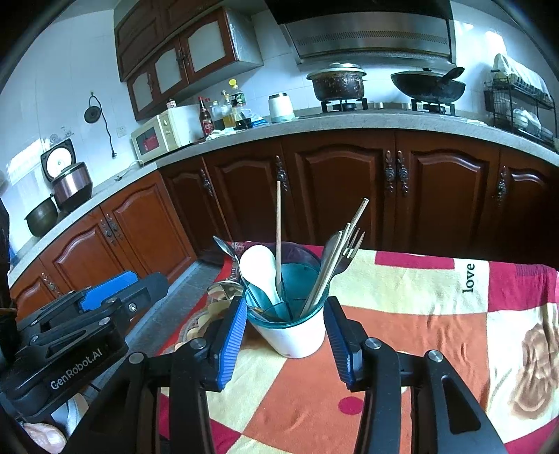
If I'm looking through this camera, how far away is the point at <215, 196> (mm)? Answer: Close to 1001 mm.
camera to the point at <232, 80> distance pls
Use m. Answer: About 0.77 m from the camera.
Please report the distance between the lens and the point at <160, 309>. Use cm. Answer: About 118 cm.
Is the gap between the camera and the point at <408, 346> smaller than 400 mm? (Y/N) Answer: Y
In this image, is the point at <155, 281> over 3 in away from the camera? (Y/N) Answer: Y
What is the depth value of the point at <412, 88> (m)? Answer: That's 0.54 m.
